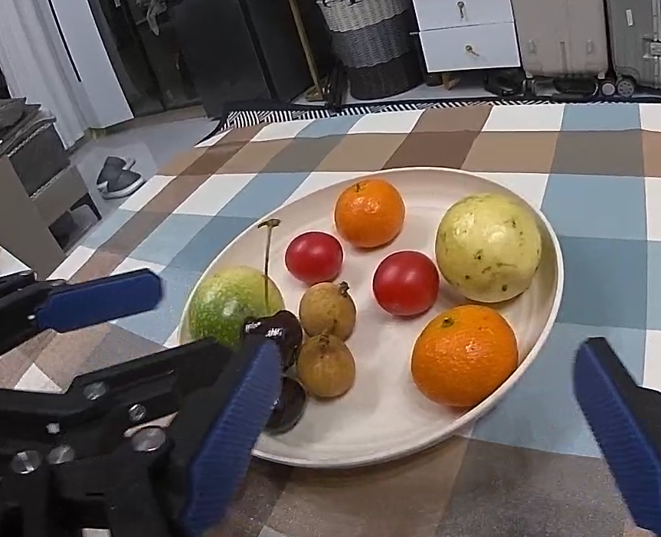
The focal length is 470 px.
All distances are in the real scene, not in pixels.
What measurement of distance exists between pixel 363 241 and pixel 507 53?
1615 mm

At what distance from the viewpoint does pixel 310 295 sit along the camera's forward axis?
0.791 feet

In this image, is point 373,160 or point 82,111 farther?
point 82,111

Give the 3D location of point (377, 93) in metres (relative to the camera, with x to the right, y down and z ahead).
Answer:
(0.191, -0.771, 1.977)

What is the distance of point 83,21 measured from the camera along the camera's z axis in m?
2.735

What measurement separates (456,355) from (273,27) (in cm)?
217.1

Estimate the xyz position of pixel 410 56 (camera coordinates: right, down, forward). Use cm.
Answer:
(32.8, -92.8, 189.0)

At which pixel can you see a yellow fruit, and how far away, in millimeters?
[487, 247], 203 millimeters

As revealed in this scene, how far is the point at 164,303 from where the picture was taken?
34.1 centimetres

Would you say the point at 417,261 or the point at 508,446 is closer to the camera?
the point at 508,446

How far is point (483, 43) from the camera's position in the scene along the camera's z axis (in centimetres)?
157.5

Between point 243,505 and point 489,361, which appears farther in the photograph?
point 243,505

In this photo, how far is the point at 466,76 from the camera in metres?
1.869

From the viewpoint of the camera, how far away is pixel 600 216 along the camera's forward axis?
0.253m

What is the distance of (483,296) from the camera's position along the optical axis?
214 mm

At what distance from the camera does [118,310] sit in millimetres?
188

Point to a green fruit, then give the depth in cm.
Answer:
[229,305], 21.3 cm

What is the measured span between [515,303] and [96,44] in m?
3.554

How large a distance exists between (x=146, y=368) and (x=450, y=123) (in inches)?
14.46

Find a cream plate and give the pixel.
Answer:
(528,347)
